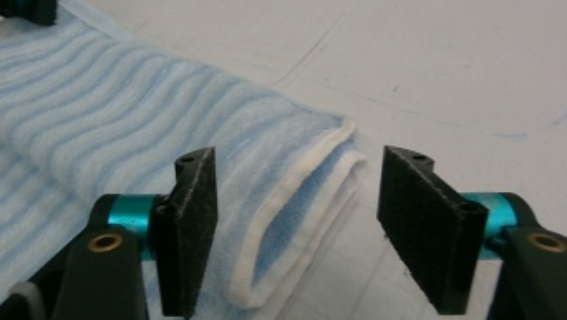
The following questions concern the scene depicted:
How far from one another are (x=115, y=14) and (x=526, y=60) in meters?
0.297

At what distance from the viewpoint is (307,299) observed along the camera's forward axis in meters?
0.134

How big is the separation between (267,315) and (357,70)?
140 millimetres

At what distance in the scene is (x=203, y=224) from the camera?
85 millimetres

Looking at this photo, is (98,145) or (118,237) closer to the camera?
(118,237)

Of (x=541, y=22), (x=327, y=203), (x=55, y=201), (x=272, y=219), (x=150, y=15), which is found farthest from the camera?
(x=150, y=15)

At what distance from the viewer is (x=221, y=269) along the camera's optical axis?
0.119 m

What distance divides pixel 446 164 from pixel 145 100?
15.9 cm

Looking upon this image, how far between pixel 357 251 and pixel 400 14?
16.5cm

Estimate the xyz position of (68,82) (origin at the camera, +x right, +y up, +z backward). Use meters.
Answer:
(-0.136, 0.049, -0.219)

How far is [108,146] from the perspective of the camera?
0.599 ft

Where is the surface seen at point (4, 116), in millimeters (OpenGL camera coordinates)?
(-165, 25, -201)

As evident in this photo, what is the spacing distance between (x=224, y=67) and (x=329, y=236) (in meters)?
0.133

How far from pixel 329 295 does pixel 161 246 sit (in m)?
0.083

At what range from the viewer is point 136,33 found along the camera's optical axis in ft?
0.881

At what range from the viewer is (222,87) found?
18.8 centimetres

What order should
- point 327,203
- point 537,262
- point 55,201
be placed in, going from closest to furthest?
point 537,262 < point 327,203 < point 55,201

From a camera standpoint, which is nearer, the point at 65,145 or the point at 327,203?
the point at 327,203

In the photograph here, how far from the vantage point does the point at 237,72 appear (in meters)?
0.223

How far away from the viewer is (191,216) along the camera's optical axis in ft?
0.253

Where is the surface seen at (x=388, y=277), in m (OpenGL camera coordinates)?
(0.039, -0.044, -0.135)

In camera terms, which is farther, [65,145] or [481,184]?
[65,145]

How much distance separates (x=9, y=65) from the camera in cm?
22.3
